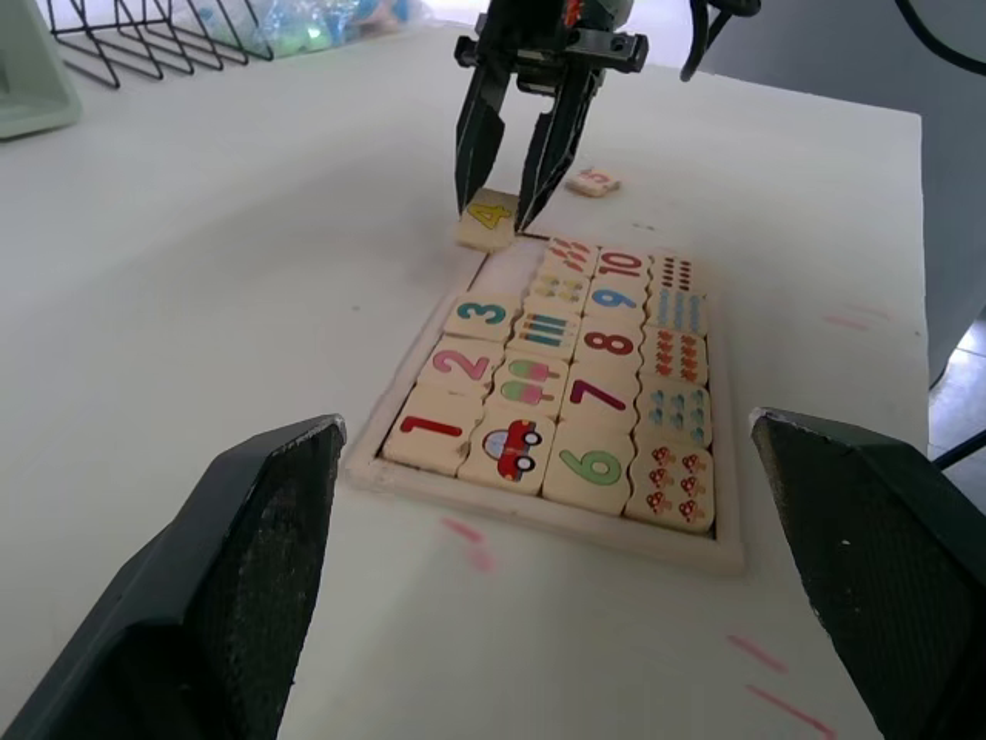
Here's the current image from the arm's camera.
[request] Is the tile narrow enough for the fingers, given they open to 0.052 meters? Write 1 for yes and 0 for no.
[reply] 1
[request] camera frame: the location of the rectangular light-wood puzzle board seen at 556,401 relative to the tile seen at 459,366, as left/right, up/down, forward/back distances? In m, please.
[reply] Right by 0.037 meters; down by 0.013 meters; back by 0.011 meters.
